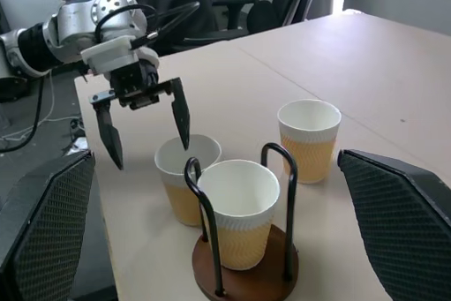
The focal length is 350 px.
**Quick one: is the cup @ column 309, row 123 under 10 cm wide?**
yes

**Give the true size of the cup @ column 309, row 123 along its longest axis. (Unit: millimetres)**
close to 101 mm

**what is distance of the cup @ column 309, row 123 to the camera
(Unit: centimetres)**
43.3 cm, roughly.

